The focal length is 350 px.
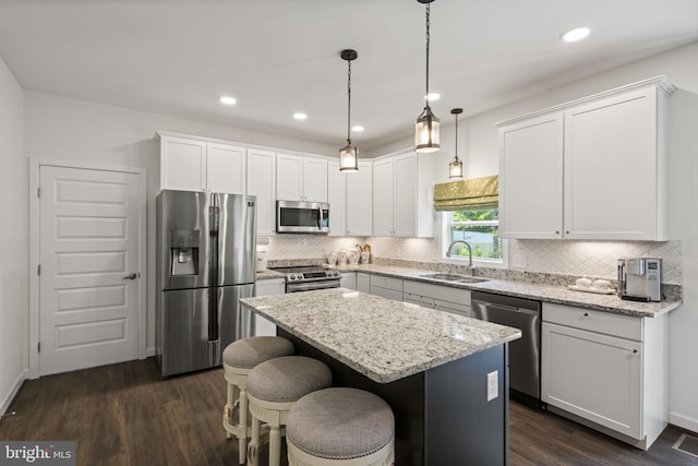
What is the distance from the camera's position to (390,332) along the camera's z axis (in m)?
1.69

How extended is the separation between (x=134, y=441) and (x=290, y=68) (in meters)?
2.97

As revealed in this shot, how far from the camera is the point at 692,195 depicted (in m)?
2.46

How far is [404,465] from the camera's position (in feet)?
5.07

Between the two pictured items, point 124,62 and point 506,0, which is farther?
point 124,62

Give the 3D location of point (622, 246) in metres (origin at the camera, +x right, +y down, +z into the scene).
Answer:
(2.20, 0.11, 2.81)

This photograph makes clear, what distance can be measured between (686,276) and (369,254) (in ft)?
11.9

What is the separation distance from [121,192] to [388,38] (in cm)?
320

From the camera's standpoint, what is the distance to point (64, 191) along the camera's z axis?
3.53 meters

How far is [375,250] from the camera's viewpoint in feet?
17.9

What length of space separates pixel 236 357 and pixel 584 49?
3219 mm

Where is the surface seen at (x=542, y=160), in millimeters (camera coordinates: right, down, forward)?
(1666, -620, 3006)

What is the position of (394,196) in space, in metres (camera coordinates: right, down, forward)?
(0.61, -0.49, 4.71)

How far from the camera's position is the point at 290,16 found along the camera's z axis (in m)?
2.19

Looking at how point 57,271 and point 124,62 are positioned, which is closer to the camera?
point 124,62

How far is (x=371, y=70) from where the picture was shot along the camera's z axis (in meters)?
2.89

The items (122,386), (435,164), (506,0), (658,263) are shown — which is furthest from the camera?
(435,164)

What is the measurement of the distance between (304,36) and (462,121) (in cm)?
240

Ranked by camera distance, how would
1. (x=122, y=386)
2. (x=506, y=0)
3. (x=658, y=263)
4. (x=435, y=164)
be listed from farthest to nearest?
(x=435, y=164)
(x=122, y=386)
(x=658, y=263)
(x=506, y=0)

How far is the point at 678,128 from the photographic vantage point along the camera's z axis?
2.51 meters

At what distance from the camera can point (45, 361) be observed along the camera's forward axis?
3.44m

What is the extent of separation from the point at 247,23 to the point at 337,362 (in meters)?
2.21

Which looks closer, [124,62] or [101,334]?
[124,62]
